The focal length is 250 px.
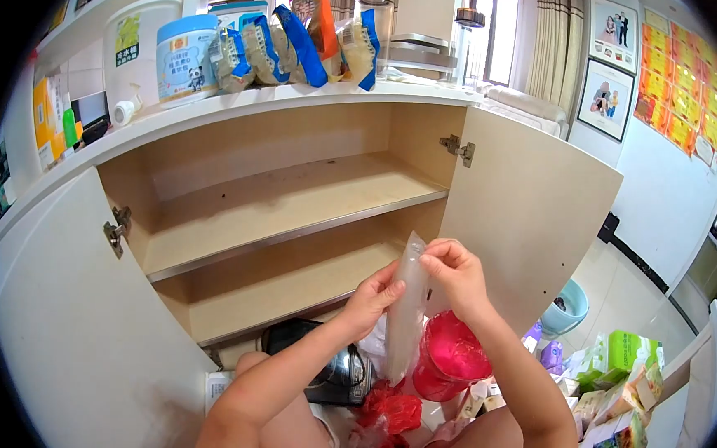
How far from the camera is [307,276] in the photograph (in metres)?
0.71

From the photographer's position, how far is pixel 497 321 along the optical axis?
261 millimetres

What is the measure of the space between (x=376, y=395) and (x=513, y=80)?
276.2 cm

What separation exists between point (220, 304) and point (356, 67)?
64.0 centimetres

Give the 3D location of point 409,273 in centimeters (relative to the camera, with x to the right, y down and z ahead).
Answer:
(6.9, 6.7, 33.7)

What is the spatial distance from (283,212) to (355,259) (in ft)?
1.12

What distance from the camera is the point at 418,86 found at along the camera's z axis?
394mm

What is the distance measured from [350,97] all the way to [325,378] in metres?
0.73

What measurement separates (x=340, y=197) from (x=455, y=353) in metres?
0.56

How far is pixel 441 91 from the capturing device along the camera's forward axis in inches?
16.45

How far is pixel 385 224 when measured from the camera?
88.8 cm

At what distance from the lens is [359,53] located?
297 millimetres

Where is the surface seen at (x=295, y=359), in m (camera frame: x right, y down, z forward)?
(-0.089, 0.183, 0.303)

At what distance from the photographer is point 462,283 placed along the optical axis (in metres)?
0.29

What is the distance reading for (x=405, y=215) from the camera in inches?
37.04

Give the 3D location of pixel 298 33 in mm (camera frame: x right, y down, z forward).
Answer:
(-82, -249, 255)

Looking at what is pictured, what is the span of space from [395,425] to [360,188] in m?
0.67

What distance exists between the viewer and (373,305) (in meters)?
0.34
